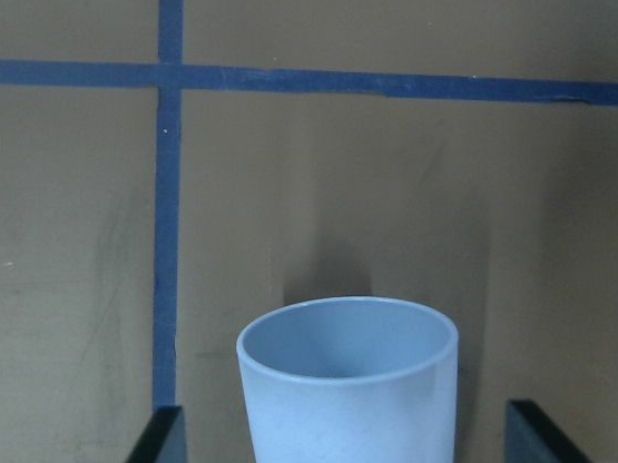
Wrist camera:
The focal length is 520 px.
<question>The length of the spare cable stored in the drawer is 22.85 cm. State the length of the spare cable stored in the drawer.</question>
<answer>22.85 cm</answer>
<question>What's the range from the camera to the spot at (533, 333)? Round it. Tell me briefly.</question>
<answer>Somewhere near 23 centimeters.</answer>
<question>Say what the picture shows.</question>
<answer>The picture shows a light blue cup between two dark gripper tips on a grey-brown surface marked with dark blue lines.</answer>
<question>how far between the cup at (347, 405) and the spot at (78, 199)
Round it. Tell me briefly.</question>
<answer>Straight line: 14 centimeters.</answer>
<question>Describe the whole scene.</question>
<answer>A light blue cup with an open top stands on a flat grey-brown surface, partly cut off by the bottom edge of the photo. Dark blue lines cross on the surface toward the upper left. Blurry dark gripper tips show at the bottom, one on either side of the cup.</answer>
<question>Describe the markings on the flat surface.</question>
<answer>Dark blue crossing lines</answer>
